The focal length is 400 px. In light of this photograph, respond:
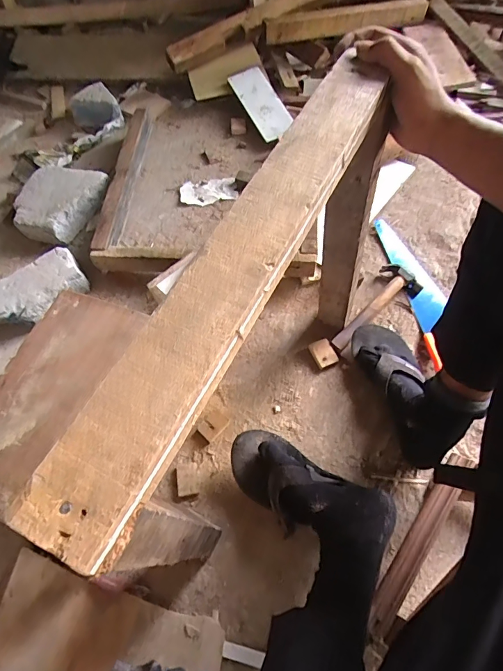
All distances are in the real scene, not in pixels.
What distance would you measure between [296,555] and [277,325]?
0.428m

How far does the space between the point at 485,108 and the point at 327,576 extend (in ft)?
4.117

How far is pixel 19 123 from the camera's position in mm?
1195

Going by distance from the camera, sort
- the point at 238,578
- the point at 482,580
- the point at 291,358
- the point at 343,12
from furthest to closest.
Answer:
the point at 343,12 → the point at 291,358 → the point at 238,578 → the point at 482,580

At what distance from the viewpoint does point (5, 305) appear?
2.683 ft

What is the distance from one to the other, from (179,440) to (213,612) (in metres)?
0.497

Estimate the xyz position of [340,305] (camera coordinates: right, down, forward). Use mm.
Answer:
(165, -56, 741)

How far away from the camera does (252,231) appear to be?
0.956ft

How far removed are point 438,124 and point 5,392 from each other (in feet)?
2.064

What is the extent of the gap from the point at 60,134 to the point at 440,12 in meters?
1.220

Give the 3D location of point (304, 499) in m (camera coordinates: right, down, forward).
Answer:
(0.079, 0.246, 0.603)

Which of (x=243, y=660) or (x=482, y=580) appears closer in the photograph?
(x=482, y=580)

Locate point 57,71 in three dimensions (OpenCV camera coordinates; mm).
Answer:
(-677, -920, 1395)

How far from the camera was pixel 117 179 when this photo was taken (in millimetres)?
973

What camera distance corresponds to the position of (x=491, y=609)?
366 mm

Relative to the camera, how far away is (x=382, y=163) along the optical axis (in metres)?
0.985

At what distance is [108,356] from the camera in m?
0.589

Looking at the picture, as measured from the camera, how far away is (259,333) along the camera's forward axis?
0.841 meters

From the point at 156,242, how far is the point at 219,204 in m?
0.187

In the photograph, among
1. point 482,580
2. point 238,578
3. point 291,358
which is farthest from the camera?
point 291,358

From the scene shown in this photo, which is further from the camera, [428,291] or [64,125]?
[64,125]

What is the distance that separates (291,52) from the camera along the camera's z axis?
3.932 feet

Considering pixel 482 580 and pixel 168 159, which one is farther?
pixel 168 159
